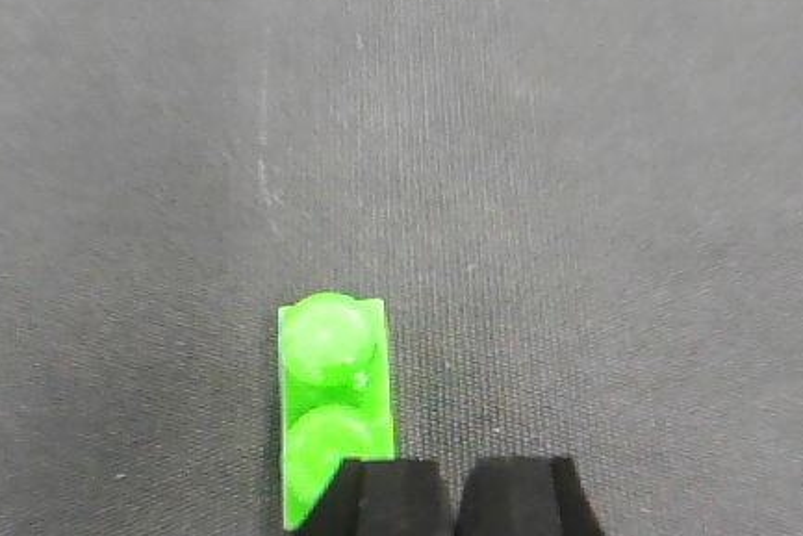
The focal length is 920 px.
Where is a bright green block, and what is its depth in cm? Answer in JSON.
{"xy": [334, 345], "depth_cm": 25.7}
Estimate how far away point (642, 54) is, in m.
0.34
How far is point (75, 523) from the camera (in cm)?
28.3
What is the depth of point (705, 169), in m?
0.33
